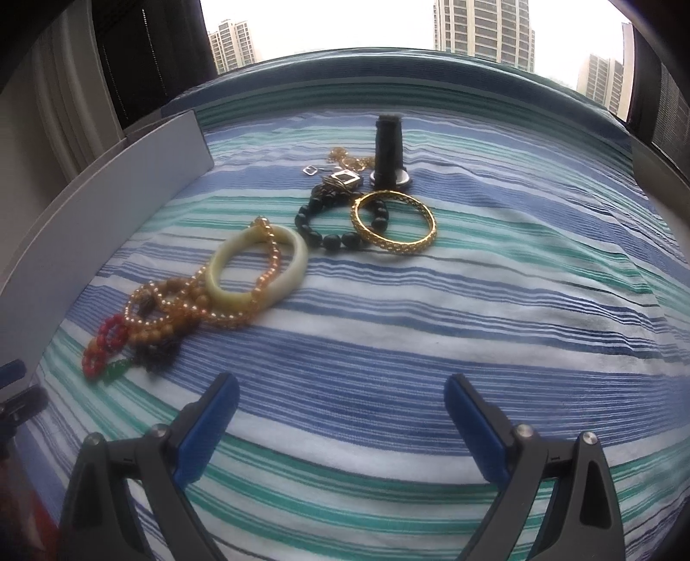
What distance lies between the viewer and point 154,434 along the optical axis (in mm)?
60

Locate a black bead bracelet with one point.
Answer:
(327,233)

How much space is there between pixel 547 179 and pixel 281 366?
37.1cm

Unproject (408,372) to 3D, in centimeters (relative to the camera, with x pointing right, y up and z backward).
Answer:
(3.4, -3.9, -13.2)

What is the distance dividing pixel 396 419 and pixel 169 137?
1.262 ft

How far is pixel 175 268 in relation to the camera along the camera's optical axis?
0.658ft

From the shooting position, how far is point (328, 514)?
92 millimetres

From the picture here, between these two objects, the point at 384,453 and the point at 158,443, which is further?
the point at 384,453

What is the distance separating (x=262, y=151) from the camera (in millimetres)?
328

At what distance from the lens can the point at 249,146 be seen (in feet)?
1.154

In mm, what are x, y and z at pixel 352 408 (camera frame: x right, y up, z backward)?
(5, -56, -124)

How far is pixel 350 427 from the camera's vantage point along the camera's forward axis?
118mm

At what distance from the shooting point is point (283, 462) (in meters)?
0.109

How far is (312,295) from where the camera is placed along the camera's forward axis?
16.7cm

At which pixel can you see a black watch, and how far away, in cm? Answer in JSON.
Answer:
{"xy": [388, 151], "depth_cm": 20.3}

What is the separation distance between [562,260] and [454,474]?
0.188 m

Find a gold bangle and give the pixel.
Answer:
(395,227)

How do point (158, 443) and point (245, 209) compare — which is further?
point (245, 209)

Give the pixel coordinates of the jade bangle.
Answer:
(258,270)

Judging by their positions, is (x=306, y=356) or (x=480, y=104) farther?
(x=480, y=104)

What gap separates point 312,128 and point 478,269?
354 millimetres
